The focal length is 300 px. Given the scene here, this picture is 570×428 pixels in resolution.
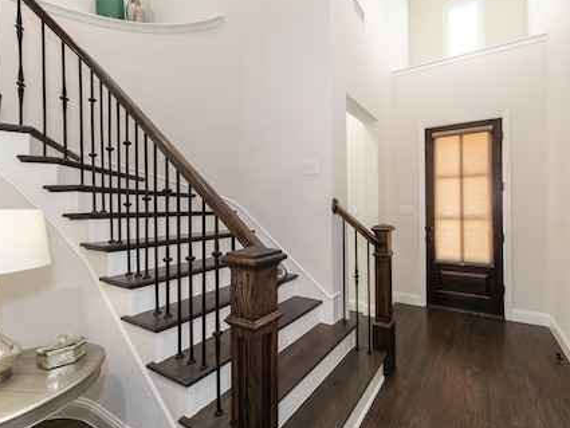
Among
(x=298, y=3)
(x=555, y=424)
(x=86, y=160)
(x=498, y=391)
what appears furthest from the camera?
(x=86, y=160)

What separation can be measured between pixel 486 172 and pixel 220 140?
2.86 metres

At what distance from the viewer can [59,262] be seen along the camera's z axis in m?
2.00

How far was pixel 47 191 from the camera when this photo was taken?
77.8 inches

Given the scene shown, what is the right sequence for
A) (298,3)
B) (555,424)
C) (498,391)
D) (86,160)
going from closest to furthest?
(555,424) → (498,391) → (298,3) → (86,160)

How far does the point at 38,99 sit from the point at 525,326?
492cm

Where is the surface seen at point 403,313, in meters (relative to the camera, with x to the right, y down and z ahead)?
(1.41, 1.16, 3.31)

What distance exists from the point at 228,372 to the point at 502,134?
11.1ft

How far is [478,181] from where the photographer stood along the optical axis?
306cm

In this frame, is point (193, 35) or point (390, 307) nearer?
point (390, 307)

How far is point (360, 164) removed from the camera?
136 inches

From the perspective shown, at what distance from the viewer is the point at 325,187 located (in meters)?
2.36

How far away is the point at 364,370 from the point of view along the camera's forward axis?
6.46ft

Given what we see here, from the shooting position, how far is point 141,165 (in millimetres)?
3308

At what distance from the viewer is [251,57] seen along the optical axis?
277 centimetres

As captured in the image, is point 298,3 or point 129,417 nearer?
point 129,417

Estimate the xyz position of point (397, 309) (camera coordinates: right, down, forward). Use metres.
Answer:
(1.40, 1.16, 3.45)

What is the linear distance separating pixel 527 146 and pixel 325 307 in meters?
2.67

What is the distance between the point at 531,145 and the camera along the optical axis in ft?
8.95

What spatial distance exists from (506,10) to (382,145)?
2.89 meters

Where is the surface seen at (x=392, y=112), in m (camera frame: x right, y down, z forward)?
(1.41, -1.30, 3.64)

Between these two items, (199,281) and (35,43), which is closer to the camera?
(199,281)

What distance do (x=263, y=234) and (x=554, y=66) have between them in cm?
310
